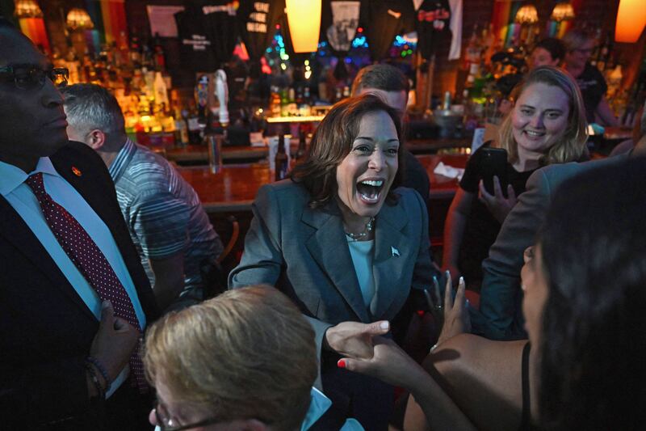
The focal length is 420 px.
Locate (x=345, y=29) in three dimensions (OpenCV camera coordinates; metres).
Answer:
(0.29, -2.39, 5.46)

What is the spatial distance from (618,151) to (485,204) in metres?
0.95

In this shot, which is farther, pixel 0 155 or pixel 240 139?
pixel 240 139

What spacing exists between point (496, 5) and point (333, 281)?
5.93 m

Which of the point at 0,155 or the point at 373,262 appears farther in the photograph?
the point at 373,262

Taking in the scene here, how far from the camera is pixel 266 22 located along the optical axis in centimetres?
525

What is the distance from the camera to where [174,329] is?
2.59 feet

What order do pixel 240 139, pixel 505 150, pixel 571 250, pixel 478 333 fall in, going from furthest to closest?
pixel 240 139 > pixel 505 150 > pixel 478 333 > pixel 571 250

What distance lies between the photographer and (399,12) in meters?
5.45

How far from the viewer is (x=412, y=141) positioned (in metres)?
5.14

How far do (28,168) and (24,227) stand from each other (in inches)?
8.9

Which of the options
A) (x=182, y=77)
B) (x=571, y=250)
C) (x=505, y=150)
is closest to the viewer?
(x=571, y=250)

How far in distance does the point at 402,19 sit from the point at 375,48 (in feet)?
1.62

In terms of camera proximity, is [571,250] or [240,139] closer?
[571,250]

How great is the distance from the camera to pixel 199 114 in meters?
4.84

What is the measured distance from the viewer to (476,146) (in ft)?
12.3

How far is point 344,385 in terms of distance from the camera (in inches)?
62.7

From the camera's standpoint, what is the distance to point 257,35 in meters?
5.29

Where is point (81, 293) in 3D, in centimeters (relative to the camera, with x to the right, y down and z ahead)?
(-75, 24, 132)

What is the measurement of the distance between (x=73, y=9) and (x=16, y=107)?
14.5 feet

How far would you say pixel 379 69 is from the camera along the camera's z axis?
98.1 inches

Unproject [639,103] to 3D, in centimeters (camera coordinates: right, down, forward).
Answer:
(407, -144, 545)

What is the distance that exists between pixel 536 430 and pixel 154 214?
175 centimetres
